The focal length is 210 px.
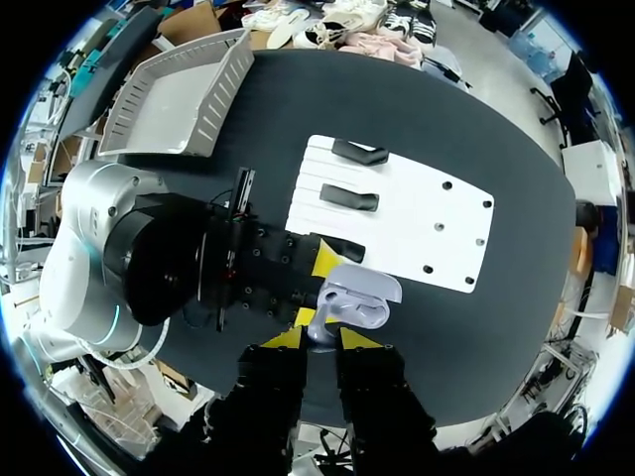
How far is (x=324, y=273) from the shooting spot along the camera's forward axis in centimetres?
13.4

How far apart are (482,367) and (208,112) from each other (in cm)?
66.6

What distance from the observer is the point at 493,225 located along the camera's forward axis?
10.01 inches

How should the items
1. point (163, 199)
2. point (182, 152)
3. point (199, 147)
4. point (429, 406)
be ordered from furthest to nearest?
point (429, 406)
point (199, 147)
point (182, 152)
point (163, 199)

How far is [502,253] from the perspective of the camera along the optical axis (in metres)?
0.258

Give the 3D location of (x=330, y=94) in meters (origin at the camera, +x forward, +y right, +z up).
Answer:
(0.253, 0.013, 0.233)

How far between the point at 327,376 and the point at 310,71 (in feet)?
1.666

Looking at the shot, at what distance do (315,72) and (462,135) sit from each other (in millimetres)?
258

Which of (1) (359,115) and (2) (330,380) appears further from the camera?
(2) (330,380)

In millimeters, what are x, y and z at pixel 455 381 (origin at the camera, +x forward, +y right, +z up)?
(293, 268, -266)

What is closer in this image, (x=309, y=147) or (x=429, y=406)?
(x=309, y=147)

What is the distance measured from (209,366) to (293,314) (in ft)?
1.083

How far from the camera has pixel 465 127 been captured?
0.785ft

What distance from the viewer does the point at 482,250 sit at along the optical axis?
254mm

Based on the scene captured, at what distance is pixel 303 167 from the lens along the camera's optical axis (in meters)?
0.262

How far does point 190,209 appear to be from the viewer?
0.123 meters

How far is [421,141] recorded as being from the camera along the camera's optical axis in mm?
251

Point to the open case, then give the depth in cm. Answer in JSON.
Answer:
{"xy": [359, 297], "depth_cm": 12.8}
